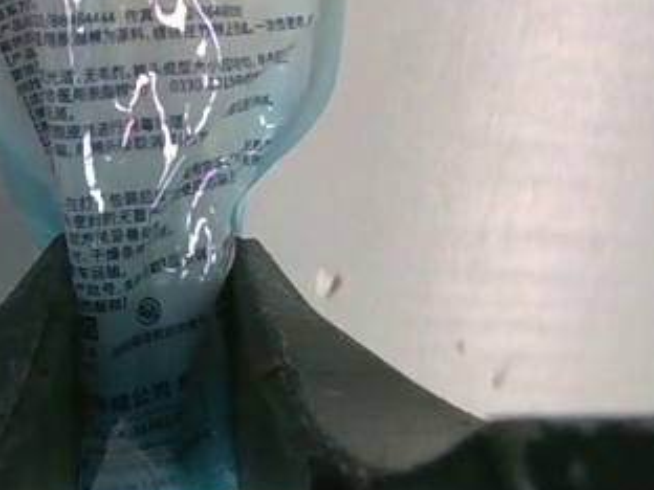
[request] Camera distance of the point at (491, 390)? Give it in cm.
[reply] I'd say 18.5cm.
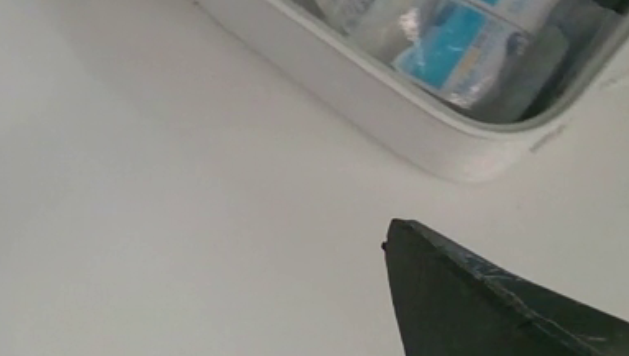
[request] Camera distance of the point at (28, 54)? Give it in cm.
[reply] I'd say 39.2cm.
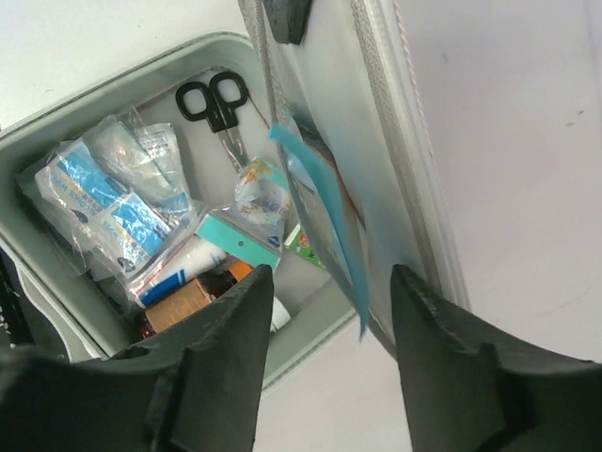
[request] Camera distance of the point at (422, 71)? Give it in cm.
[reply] I'd say 44.7cm.
